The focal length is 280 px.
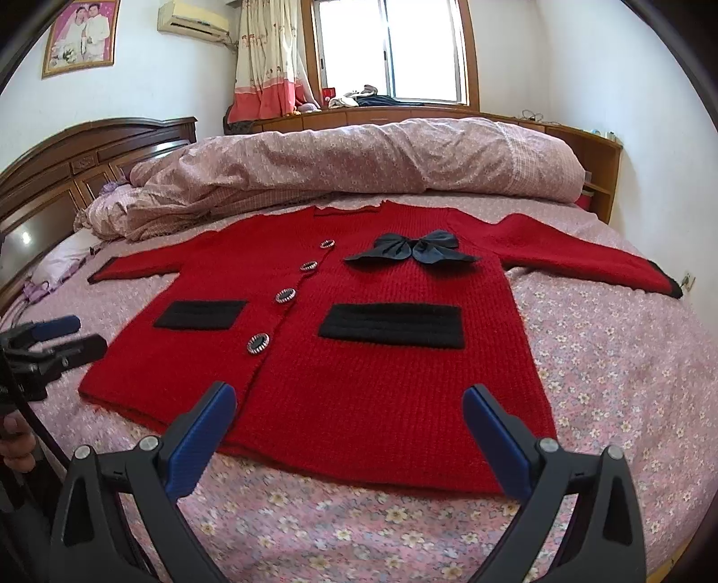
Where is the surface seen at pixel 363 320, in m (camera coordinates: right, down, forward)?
(0.014, 0.011, 0.233)

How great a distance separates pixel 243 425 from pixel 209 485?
51 mm

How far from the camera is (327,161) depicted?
0.52 metres

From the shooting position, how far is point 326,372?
0.19m

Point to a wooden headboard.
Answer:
[89,157]

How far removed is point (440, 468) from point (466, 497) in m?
0.03

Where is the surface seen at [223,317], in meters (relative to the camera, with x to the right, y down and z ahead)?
(-0.124, 0.010, 0.258)

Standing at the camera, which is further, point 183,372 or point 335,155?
point 335,155

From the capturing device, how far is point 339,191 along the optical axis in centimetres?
56.8

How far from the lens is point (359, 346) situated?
0.21 metres

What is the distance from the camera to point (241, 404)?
0.558 ft

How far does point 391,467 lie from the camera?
13.6 centimetres

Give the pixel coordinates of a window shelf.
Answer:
[394, 116]

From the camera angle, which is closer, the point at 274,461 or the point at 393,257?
the point at 274,461

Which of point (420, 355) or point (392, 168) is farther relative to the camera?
point (392, 168)

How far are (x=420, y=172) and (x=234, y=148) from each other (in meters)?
0.43

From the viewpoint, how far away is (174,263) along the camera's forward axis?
406 millimetres

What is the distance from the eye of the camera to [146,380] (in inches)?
7.78

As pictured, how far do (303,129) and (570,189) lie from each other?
84.10 inches
